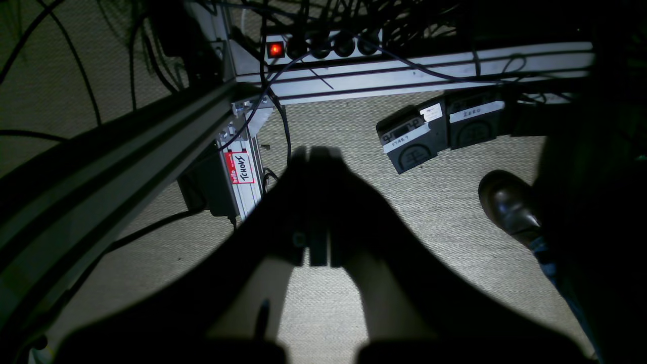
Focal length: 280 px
<question>Which of the point at <378, 86> and the point at <279, 156> is at the greater distance from the camera? Tell me briefly.</question>
<answer>The point at <279, 156> is farther.</answer>
<question>Please tell me the depth of the point at <510, 58> as seen from the camera. Tell me briefly.</question>
<answer>Roughly 0.432 m.</answer>
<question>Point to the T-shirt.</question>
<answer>I'd need a view that shows the T-shirt, and this one doesn't.</answer>
